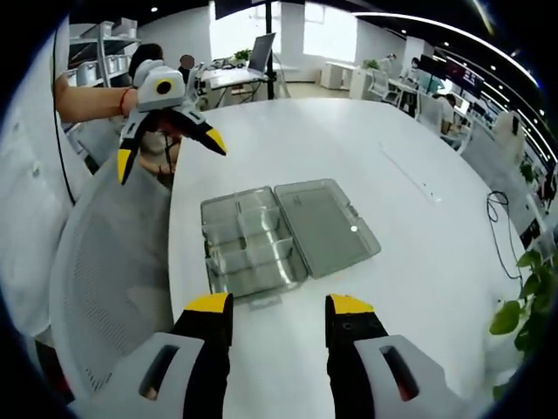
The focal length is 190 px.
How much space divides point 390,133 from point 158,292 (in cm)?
82.4

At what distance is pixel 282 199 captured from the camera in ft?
0.972

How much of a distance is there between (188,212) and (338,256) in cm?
27.0

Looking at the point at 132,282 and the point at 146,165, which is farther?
the point at 146,165

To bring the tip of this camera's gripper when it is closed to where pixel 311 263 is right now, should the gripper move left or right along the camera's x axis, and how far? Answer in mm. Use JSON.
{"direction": "right", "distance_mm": 37}

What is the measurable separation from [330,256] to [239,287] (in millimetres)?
131

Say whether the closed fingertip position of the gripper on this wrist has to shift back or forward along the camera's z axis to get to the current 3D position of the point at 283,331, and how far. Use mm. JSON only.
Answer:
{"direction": "forward", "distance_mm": 71}

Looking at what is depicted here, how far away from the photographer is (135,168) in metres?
0.267

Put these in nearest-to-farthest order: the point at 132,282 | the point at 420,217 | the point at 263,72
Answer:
the point at 132,282 → the point at 420,217 → the point at 263,72

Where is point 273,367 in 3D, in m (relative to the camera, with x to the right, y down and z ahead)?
(-0.008, 0.187, 0.165)

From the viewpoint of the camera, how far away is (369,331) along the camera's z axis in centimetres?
6.2

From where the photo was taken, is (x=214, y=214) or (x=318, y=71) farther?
(x=318, y=71)

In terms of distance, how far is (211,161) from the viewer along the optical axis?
1.382 ft

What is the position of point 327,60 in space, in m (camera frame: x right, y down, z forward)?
(1.267, -4.042, 3.527)

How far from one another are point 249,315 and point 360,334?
0.606 ft

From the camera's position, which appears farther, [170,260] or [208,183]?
[208,183]

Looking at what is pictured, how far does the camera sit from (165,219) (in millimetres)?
322

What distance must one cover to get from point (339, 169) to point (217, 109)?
607 millimetres

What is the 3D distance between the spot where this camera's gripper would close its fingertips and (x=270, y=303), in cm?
7.0

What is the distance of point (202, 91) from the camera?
2.616 m

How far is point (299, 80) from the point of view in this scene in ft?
12.918

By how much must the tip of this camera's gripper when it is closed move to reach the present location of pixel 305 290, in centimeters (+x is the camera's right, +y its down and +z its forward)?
(3.1, 4.2, 10.7)

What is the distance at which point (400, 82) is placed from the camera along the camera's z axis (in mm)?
2488

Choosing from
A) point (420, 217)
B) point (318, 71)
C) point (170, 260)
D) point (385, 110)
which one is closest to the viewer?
point (170, 260)

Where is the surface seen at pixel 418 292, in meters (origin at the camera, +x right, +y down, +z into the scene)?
(0.224, 0.128, 0.213)

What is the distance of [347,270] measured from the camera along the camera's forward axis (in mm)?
249

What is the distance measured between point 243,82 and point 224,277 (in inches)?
31.95
